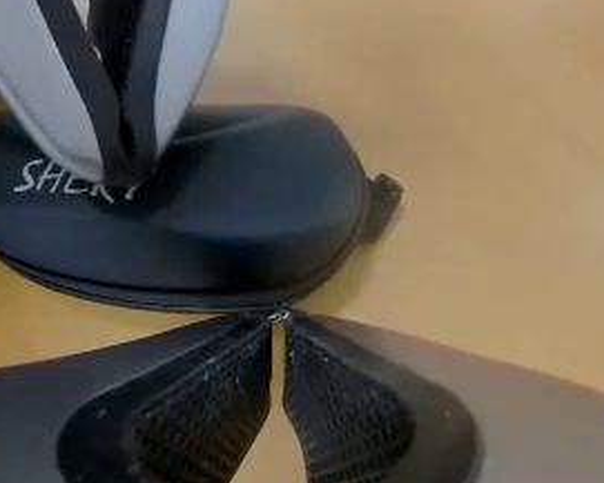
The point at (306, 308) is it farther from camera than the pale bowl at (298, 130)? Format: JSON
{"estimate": null}
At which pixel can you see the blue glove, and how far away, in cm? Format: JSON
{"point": null, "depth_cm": null}
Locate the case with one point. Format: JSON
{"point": [228, 196]}
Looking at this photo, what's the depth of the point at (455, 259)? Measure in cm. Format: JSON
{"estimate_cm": 13.3}
